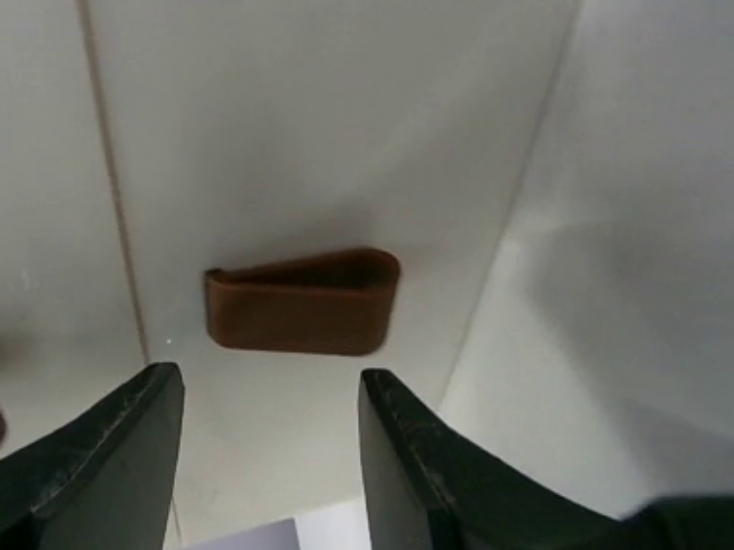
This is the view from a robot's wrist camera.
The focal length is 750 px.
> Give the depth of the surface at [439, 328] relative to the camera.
Roughly 17.2 cm
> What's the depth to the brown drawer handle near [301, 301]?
Roughly 13.7 cm
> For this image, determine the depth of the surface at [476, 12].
Roughly 11.1 cm
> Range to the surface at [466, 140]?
Roughly 12.9 cm
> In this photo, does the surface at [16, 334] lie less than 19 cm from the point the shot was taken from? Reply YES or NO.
YES
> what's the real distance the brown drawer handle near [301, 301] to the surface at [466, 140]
Roughly 4.0 cm
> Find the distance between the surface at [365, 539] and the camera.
Roughly 31.9 cm
